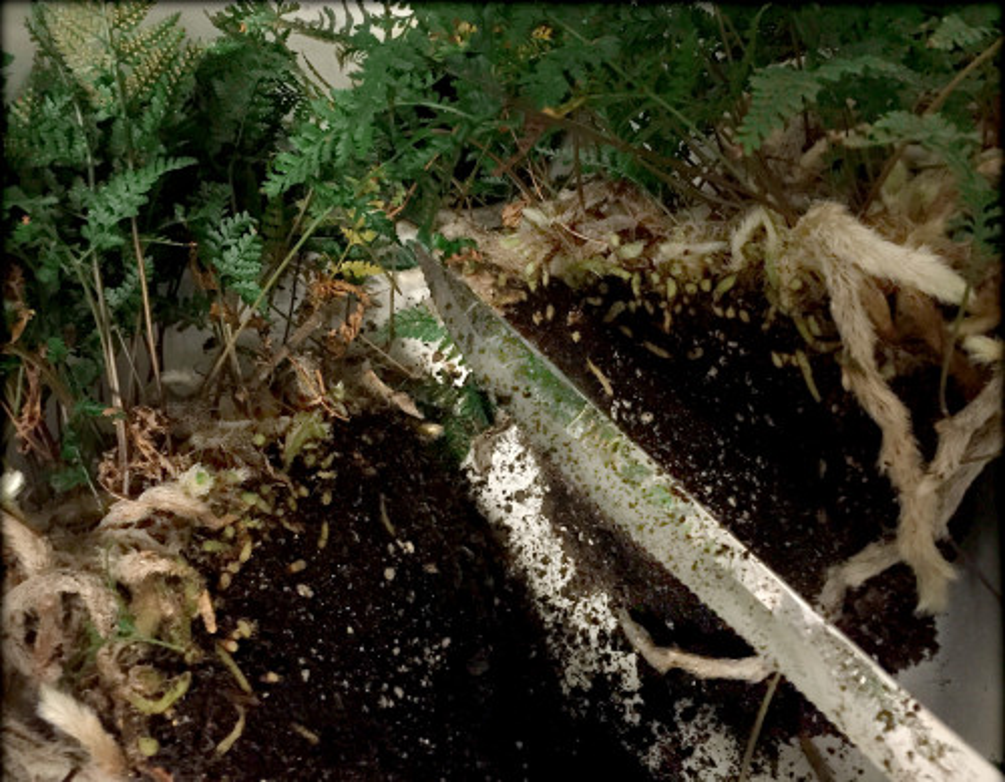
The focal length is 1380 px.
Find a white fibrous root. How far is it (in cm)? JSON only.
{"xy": [692, 660], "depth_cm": 50.9}
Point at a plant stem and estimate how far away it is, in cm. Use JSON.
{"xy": [262, 298], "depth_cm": 51.8}
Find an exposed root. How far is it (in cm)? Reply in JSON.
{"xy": [883, 405], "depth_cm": 46.8}
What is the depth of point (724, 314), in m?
0.500
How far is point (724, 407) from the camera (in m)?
0.496
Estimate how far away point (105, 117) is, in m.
0.481
